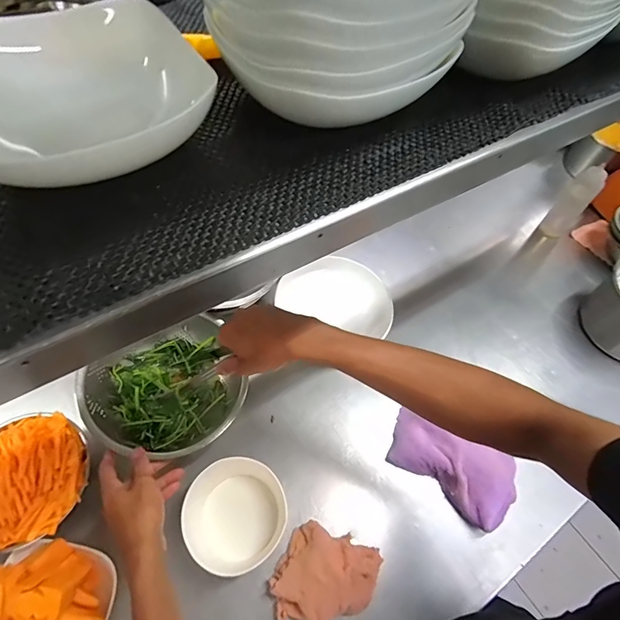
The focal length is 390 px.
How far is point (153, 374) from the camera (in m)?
0.549
